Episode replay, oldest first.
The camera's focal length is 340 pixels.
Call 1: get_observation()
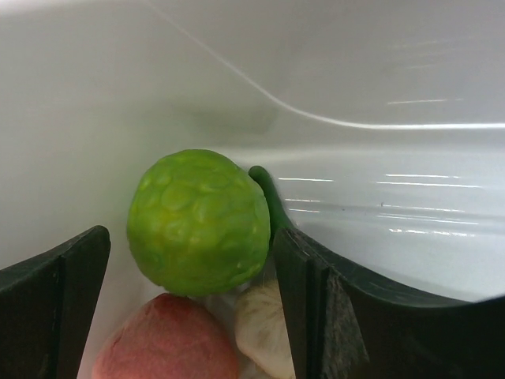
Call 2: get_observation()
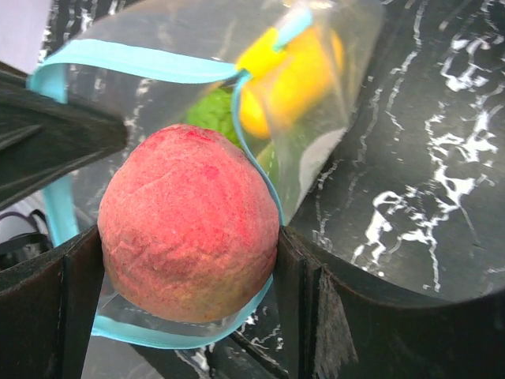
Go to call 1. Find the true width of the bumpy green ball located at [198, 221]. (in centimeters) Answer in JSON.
{"answer_cm": 7}

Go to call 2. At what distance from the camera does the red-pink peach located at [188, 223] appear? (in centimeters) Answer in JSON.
{"answer_cm": 11}

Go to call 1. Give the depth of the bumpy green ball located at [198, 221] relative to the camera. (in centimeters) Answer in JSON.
{"answer_cm": 15}

